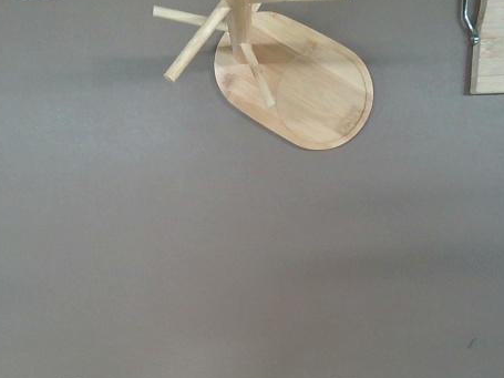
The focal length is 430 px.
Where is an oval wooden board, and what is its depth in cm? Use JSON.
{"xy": [319, 83], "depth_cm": 56.3}
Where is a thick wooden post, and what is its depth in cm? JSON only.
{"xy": [240, 19], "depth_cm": 37.3}
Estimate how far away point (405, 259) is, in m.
0.621
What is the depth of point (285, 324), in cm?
64.8
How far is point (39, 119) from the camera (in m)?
0.595
